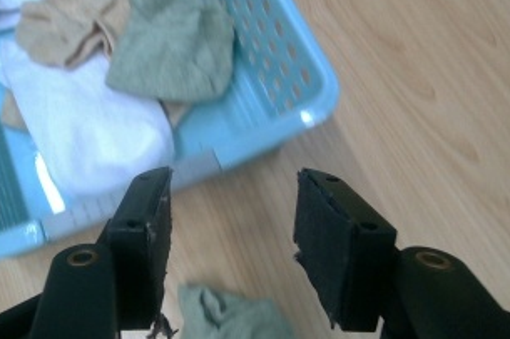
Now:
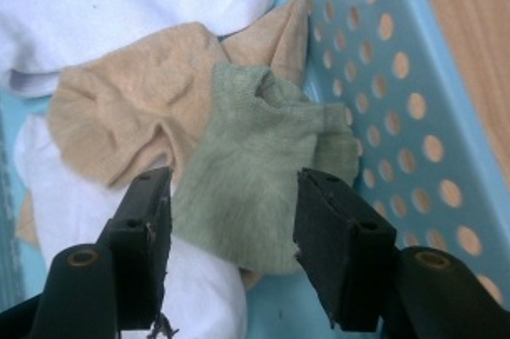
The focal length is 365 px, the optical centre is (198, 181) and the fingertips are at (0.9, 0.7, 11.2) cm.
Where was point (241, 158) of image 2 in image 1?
[152, 31]
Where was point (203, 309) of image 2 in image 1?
[140, 137]
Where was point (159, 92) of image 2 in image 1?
[94, 5]
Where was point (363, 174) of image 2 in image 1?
[239, 39]
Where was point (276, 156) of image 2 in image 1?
[174, 25]
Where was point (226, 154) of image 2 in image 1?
[142, 31]
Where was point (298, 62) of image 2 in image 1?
out of view
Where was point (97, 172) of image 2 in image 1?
[56, 57]
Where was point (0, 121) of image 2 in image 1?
out of view
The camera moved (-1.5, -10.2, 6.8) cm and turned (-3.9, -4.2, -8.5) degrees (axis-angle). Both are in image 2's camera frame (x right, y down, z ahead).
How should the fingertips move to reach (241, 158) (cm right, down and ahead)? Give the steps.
Same point in image 1: (152, 31)
Lens distortion: small
With the camera's turn undone = (152, 31) rotated by (3.9, 4.2, 8.5) degrees = (203, -1)
Disparity in y = -1 - 158 = -159 px
Pixels from centre = -1 - 181 = -182 px
Depth = (focal length * move down - pixels from centre * move ahead) / disparity = (365 * (-10.2) - (-182) * 6.8) / (-159) = (-3723 - (-1237.6)) / (-159) = -2485.4 / (-159) = 15.6 cm
Right of the camera = (x - centre x) * depth / focal length = (241 - 198) * 15.6 / 365 = 1.8 cm
Down from the camera = (y - centre y) * depth / focal length = (158 - 181) * 15.6 / 365 = -1.0 cm
From the fingertips = (right, down, depth) - fingertips = (1.8, -1.0, 15.6) - (0.9, 0.7, 11.2) = (0.9, -1.7, 4.4) cm
Would closing now pinch that exact spot? no
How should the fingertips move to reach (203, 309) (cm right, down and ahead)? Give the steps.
Same point in image 1: (140, 137)
Lens distortion: small
With the camera's turn undone = (140, 137) rotated by (3.9, 4.2, 8.5) degrees = (176, 106)
Disparity in y = 106 - 309 = -203 px
Pixels from centre = 106 - 181 = -75 px
Depth = (focal length * move down - pixels from centre * move ahead) / disparity = (365 * (-10.2) - (-75) * 6.8) / (-203) = (-3723 - (-510)) / (-203) = -3213 / (-203) = 15.8 cm
Right of the camera = (x - centre x) * depth / focal length = (203 - 198) * 15.8 / 365 = 0.2 cm
Down from the camera = (y - centre y) * depth / focal length = (309 - 181) * 15.8 / 365 = 5.5 cm
From the fingertips = (right, down, depth) - fingertips = (0.2, 5.5, 15.8) - (0.9, 0.7, 11.2) = (-0.7, 4.8, 4.6) cm
Would closing now pinch that exact spot? no
